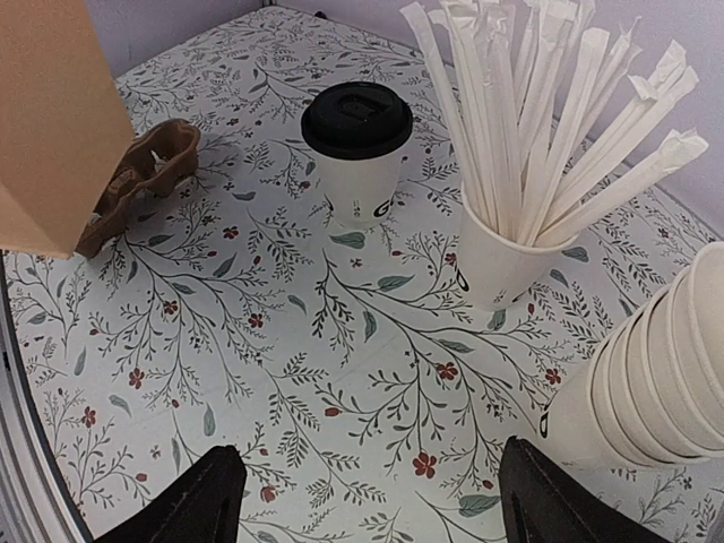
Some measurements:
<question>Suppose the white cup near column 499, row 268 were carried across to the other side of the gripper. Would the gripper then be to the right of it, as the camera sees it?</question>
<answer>yes</answer>
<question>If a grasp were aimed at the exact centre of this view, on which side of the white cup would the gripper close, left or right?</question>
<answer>left</answer>
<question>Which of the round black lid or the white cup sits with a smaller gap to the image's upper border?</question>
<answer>the round black lid</answer>
